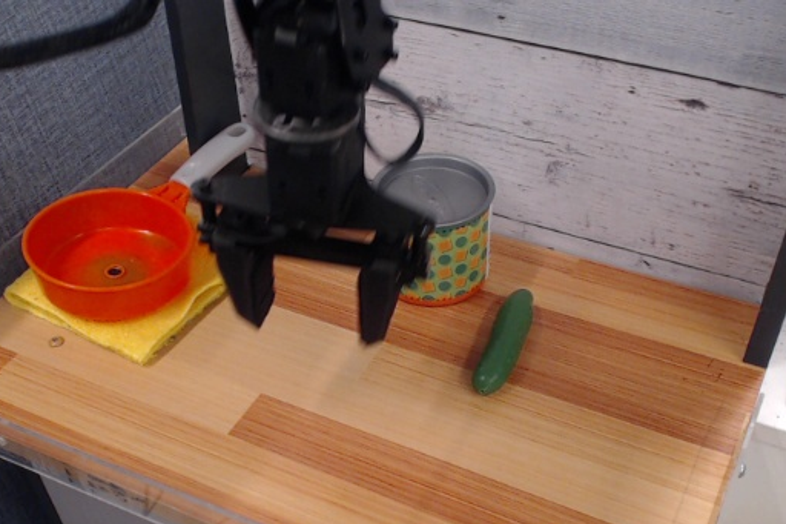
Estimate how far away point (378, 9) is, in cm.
32.8
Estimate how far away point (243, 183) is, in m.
0.391
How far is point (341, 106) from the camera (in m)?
0.345
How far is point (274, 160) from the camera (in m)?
0.358
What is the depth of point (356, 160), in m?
0.387
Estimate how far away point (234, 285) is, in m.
0.407
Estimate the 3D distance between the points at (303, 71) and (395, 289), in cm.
10.0
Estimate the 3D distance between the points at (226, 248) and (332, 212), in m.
0.052
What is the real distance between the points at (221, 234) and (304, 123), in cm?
7.1
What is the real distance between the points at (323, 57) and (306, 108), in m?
0.022
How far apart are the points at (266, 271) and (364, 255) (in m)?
0.060
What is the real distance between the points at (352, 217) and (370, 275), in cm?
2.5
